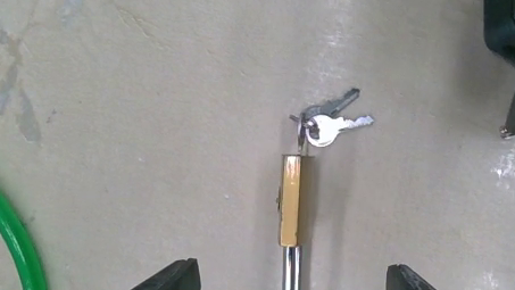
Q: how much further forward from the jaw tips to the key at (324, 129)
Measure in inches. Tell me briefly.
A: Around 5.5 inches to go.
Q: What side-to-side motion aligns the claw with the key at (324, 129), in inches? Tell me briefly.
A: Just about 0.5 inches right.
